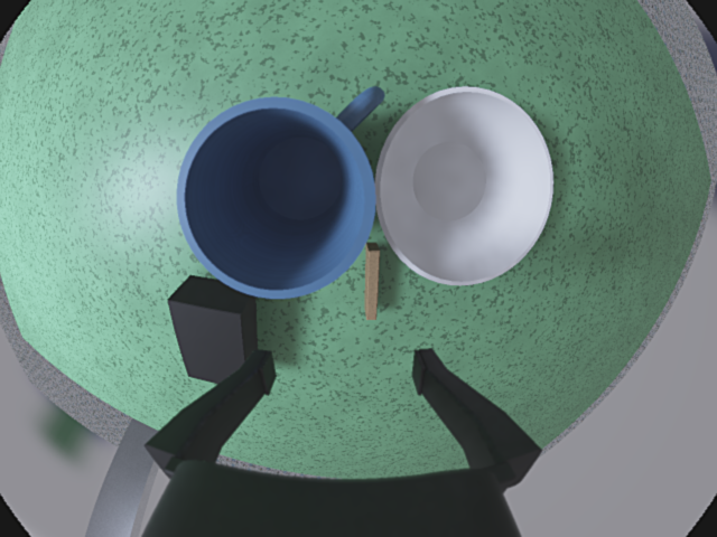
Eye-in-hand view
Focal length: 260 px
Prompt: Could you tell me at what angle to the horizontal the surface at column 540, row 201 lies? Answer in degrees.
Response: 67 degrees

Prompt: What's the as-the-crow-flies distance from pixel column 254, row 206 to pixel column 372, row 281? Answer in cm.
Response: 11 cm

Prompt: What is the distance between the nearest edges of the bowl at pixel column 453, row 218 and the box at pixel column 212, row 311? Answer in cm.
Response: 13 cm

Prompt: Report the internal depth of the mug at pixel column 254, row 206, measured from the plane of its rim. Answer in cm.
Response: 10 cm

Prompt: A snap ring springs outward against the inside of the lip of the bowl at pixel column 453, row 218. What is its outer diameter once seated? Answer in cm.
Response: 14 cm

